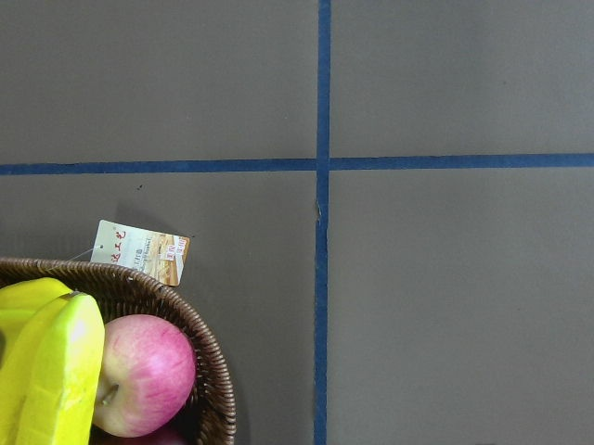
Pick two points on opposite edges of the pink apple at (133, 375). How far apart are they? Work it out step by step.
Real size ≈ 6.4 cm
Edges: (101, 371), (194, 384)
Size in the image = √((194 − 101)² + (384 − 371)²) = 94 px
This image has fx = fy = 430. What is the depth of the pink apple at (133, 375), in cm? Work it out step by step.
Distance = focal length × real size / size in the image = 430 × 6.4 / 94 = 29.3 cm
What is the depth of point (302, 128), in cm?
35.3
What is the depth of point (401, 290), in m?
0.338
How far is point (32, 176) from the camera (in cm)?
38.9
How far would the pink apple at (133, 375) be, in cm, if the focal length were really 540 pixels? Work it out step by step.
Distance = focal length × real size / size in the image = 540 × 6.4 / 94 = 36.8 cm
